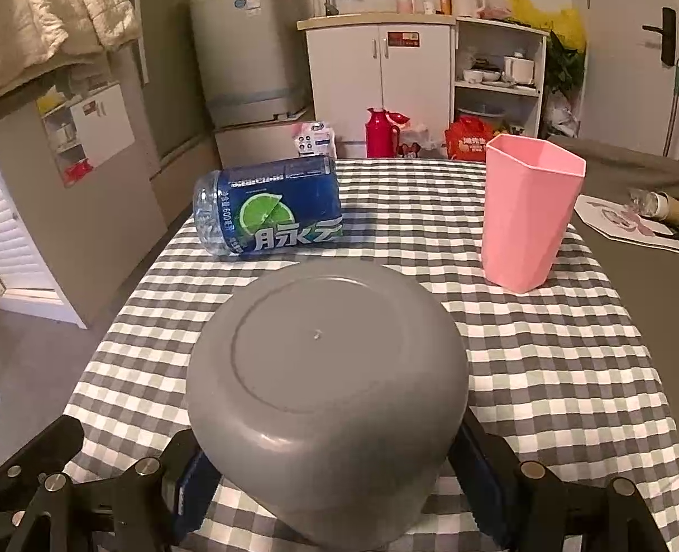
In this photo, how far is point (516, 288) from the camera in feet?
0.702

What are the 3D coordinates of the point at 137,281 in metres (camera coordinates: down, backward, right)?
(0.007, -1.125, -0.752)

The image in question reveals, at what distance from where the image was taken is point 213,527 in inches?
4.60

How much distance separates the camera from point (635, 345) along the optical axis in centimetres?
16.4

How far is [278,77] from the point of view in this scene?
1.465 metres

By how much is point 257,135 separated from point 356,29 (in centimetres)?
74.4

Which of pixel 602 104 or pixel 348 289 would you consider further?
pixel 602 104

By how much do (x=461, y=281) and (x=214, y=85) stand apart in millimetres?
1789

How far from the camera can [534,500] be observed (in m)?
0.056

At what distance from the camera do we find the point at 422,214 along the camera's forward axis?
0.995 feet

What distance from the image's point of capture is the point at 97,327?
957mm

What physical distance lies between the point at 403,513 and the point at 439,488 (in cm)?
5.7

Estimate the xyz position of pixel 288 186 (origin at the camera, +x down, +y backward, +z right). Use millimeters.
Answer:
(-63, -237, -36)

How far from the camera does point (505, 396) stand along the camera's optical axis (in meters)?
0.157

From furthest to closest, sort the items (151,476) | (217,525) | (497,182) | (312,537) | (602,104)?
(602,104), (497,182), (217,525), (312,537), (151,476)

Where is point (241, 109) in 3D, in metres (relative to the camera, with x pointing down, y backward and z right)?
(-0.871, -1.594, -0.503)

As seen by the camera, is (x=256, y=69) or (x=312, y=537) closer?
(x=312, y=537)

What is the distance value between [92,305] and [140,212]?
1.413 feet

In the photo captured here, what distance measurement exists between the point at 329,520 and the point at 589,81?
2180 millimetres

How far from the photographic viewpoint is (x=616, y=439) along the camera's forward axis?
0.122m

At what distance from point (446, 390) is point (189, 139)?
6.068ft

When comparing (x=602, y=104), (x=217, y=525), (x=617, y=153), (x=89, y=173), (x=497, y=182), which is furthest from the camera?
(x=602, y=104)

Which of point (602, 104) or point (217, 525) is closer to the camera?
point (217, 525)
